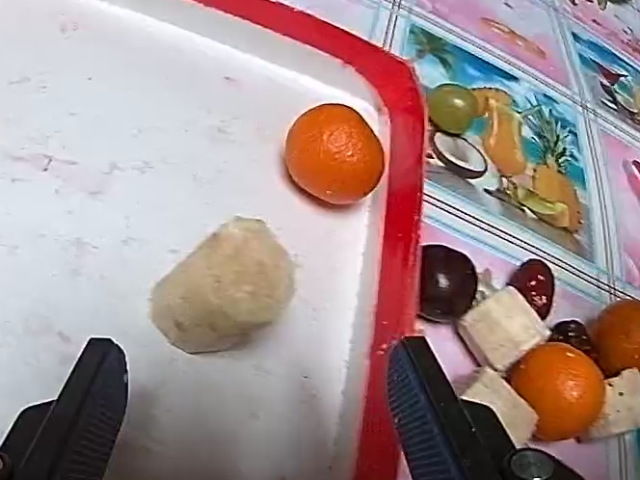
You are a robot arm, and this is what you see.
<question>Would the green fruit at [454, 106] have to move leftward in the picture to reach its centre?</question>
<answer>yes</answer>
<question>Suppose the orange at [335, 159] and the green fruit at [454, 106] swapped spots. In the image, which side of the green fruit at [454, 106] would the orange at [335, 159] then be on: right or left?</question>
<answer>right</answer>
